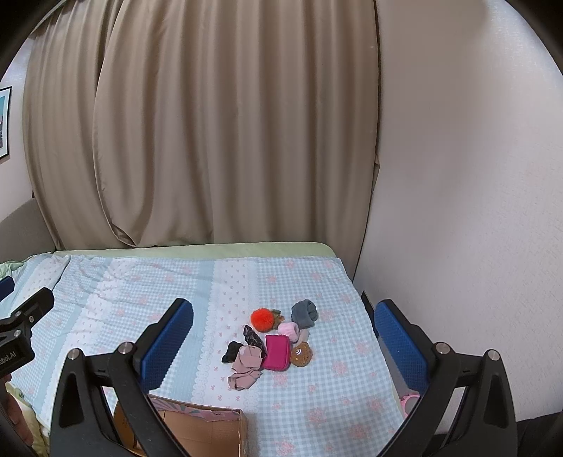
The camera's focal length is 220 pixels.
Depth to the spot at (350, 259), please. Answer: 1105 millimetres.
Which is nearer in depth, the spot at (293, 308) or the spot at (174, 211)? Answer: The spot at (293, 308).
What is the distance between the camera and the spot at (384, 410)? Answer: 364 millimetres.
